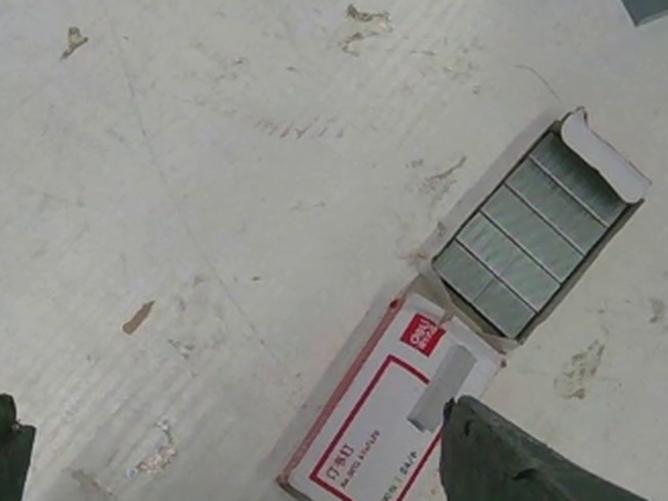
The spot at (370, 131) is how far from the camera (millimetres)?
295 millimeters
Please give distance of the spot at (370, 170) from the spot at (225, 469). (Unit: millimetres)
106 millimeters
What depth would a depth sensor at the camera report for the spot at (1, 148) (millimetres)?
269 millimeters
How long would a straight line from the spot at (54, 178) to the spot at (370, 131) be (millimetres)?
103 millimeters
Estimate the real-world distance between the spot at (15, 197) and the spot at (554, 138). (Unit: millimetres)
172 millimeters
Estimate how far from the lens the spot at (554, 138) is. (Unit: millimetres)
295 millimeters
